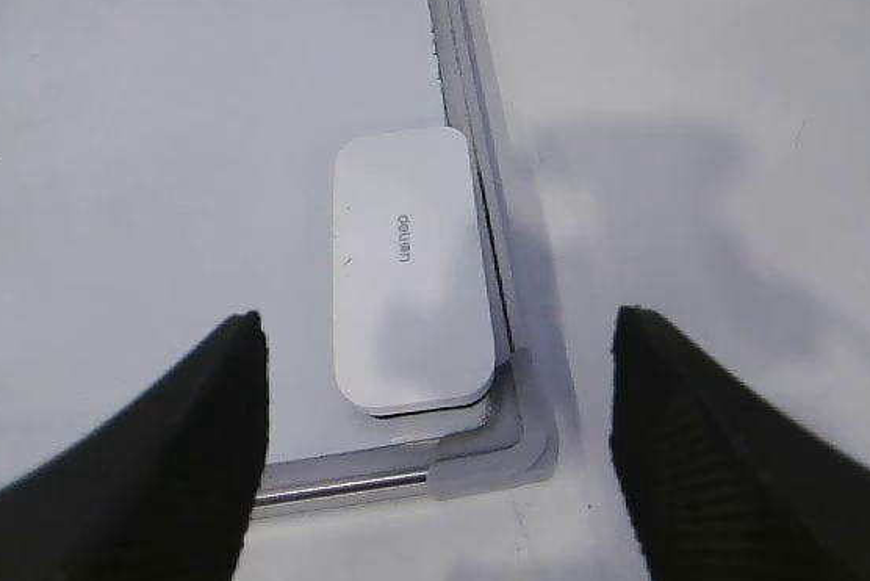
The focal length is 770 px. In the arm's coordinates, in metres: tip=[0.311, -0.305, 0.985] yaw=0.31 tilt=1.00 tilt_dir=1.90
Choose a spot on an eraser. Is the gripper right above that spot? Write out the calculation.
Eraser: pixel (410, 270)
Going straight down, the gripper lands at: (446, 541)
Gap right in the picture: about -0.011 m
Gap up in the picture: about 0.091 m
Picture right, in the arm's axes = (cos(yaw), sin(yaw)) = (cos(0.31), sin(0.31)) = (0.952, 0.305)
Picture up, in the arm's axes = (-sin(yaw), cos(yaw)) = (-0.305, 0.952)
Move = gap right * picture right + gap up * picture up = -0.011 * (0.952, 0.305) + 0.091 * (-0.305, 0.952) = (-0.038, 0.083) m
Target = tip + move = (0.311, -0.305) + (-0.038, 0.083) = (0.273, -0.222) m
Distance to move = sqrt((-0.038)^2 + 0.083^2) = 0.091 m
Lined up (within 0.02 m)? 0.091 >= 0.02, so no
